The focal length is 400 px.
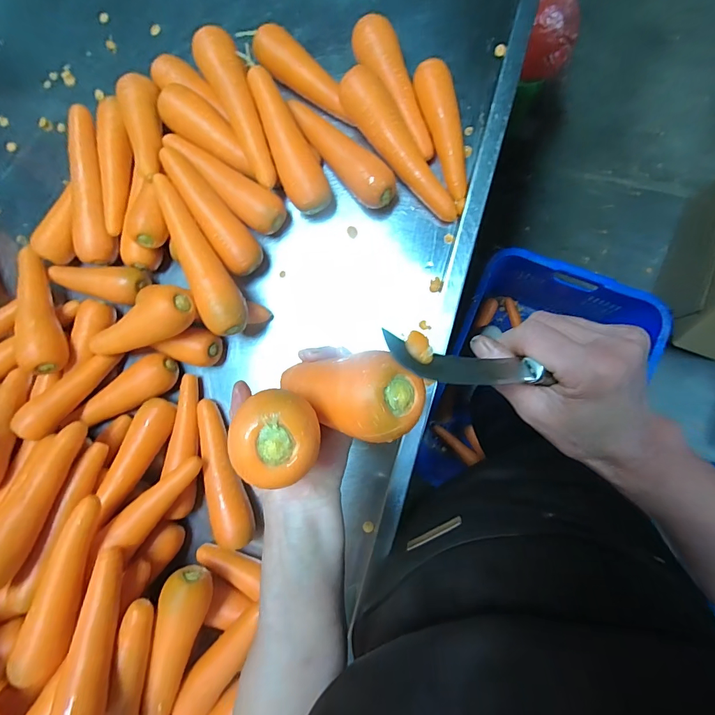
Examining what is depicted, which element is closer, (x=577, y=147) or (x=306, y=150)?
(x=306, y=150)

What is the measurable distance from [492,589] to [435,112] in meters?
0.514

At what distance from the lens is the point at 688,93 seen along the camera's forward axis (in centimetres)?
127.2

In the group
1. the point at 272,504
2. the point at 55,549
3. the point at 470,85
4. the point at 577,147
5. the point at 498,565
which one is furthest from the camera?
the point at 577,147

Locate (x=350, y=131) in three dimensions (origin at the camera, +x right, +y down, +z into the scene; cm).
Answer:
(-1.0, -29.9, 52.5)

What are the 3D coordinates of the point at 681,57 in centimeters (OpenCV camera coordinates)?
(115.0, -106.4, 140.7)

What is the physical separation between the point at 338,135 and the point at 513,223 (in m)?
0.933

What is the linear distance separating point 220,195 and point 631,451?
0.504 metres

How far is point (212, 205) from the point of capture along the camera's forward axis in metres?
0.499

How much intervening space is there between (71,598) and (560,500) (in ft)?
1.751

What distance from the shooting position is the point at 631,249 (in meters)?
1.209

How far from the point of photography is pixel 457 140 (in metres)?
0.486

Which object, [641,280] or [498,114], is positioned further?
[641,280]

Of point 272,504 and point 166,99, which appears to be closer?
point 272,504

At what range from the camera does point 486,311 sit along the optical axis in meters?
1.199

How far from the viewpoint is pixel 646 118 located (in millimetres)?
1364

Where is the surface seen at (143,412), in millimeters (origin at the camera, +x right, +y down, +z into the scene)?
(-274, 70, 508)

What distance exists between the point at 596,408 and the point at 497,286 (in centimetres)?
105.4

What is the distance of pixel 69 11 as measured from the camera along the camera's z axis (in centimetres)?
66.0

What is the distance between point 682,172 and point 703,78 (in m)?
0.285

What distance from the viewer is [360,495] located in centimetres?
49.6

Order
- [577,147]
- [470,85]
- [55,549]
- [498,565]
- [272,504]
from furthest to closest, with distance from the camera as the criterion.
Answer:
[577,147], [470,85], [55,549], [498,565], [272,504]

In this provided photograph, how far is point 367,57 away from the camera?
49.7 centimetres
